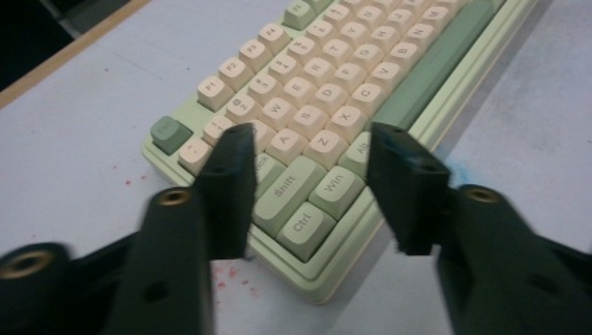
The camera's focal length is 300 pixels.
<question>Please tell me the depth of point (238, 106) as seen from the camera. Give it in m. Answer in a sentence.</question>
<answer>From the viewpoint of this photo, point (238, 106) is 0.175 metres away.</answer>
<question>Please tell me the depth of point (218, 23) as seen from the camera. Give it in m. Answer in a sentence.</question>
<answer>From the viewpoint of this photo, point (218, 23) is 0.307 metres away.</answer>
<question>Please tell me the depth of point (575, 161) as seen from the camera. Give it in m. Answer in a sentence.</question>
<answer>From the viewpoint of this photo, point (575, 161) is 0.146 metres away.</answer>
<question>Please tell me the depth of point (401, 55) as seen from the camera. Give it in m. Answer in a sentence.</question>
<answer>From the viewpoint of this photo, point (401, 55) is 0.172 metres away.</answer>
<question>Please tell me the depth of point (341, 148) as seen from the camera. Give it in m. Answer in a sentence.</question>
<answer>From the viewpoint of this photo, point (341, 148) is 0.152 metres away.</answer>
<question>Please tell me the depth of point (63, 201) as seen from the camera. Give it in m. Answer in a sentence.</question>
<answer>From the viewpoint of this photo, point (63, 201) is 0.219 metres away.</answer>
